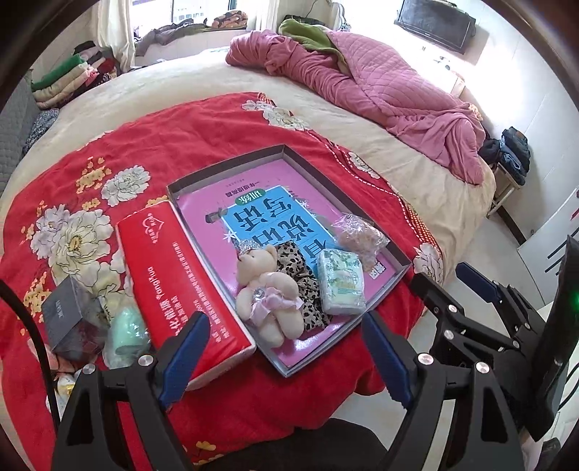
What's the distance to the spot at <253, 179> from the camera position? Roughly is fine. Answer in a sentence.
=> Relative to the camera, the spot at <253, 179> sits at a depth of 35 cm.
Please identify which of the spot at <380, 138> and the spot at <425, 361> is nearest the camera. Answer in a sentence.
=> Of the two, the spot at <380, 138> and the spot at <425, 361>, the one nearest the camera is the spot at <425, 361>.
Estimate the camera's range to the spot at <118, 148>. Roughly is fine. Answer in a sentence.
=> The distance from the camera to the spot at <118, 148> is 36 cm.
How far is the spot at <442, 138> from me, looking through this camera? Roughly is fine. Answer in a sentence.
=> In camera coordinates, the spot at <442, 138> has a depth of 53 cm.
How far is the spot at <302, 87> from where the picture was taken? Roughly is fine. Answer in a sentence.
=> The camera is separated from the spot at <302, 87> by 69 cm.
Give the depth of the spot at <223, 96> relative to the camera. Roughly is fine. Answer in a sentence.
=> The spot at <223, 96> appears at a camera distance of 52 cm.
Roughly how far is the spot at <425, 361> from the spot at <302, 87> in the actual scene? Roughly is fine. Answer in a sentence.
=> The segment joining the spot at <425, 361> and the spot at <302, 87> has a length of 93 cm.
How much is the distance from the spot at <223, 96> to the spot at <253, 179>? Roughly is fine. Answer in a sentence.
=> The segment joining the spot at <223, 96> and the spot at <253, 179> has a length of 40 cm.
